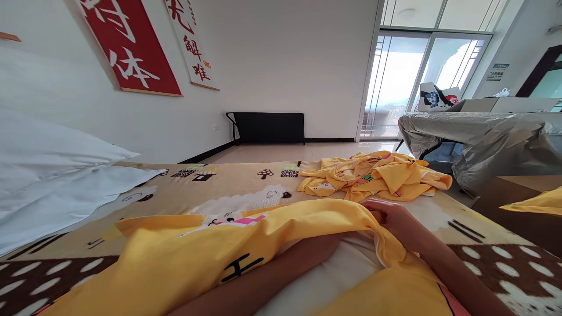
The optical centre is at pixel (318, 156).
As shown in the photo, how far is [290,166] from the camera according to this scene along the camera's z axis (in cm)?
85.5

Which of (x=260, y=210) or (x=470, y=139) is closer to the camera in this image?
(x=260, y=210)

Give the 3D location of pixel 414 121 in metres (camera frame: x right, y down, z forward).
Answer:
(0.874, -0.420, 1.281)

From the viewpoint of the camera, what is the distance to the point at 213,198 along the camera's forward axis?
0.567 metres

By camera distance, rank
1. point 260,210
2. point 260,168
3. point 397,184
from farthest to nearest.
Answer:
point 260,168
point 397,184
point 260,210

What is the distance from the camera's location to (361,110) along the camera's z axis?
241.2 centimetres

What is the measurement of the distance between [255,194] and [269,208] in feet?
0.788

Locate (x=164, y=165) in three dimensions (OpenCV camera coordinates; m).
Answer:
(-0.985, 0.075, 0.898)

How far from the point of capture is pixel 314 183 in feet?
2.028

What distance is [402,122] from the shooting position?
4.735 feet

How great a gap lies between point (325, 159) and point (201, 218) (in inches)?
26.61

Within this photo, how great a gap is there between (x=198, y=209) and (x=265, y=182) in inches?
10.20

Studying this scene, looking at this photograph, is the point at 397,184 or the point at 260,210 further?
the point at 397,184

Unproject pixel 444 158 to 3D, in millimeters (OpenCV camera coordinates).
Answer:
(1659, 31, 1867)

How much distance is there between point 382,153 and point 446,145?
5.353ft

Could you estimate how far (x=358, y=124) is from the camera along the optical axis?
2.603 meters

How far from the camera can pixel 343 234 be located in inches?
9.11

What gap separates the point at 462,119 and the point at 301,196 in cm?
112.4

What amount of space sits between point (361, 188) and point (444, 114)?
1046 mm

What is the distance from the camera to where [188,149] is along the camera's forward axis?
1.607 meters

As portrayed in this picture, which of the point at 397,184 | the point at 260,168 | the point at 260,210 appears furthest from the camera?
the point at 260,168

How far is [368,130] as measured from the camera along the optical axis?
3.159m
